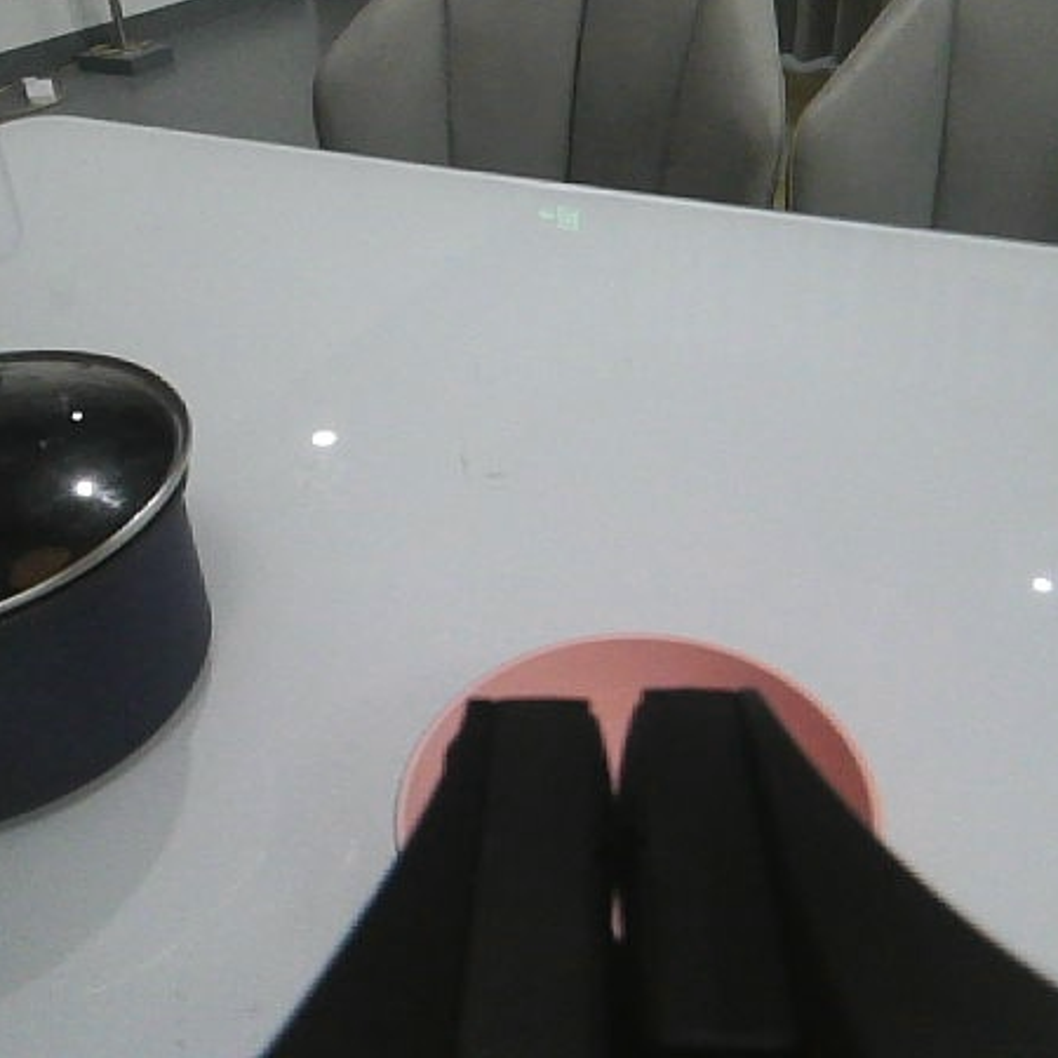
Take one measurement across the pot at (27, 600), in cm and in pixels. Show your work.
Physical span ≈ 17.5 cm
Edge pixels: (25, 353), (25, 809)
Span in the image = 809 - 353 = 456 px
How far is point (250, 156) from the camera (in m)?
0.99
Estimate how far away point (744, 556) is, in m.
0.51
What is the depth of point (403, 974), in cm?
7.0
